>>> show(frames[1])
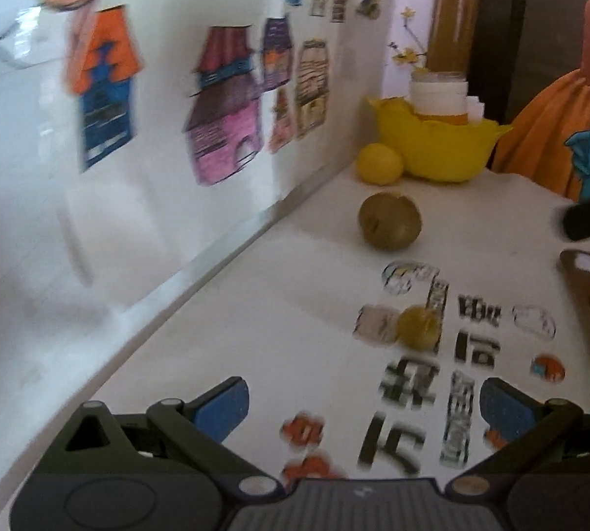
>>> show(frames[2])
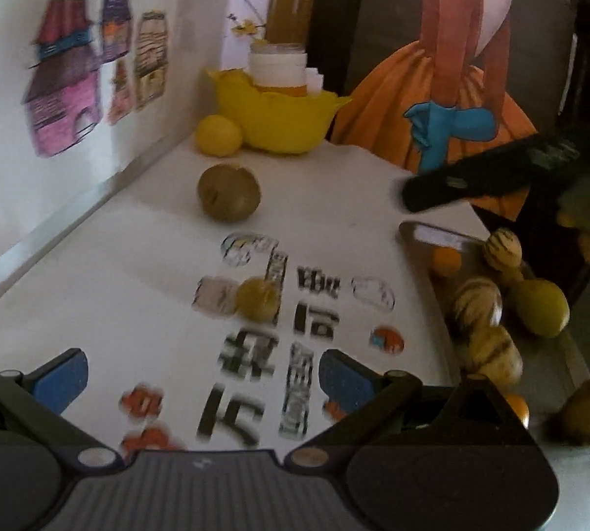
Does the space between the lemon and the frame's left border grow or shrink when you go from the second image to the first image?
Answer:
Grow.
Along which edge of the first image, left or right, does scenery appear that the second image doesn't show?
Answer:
Left.
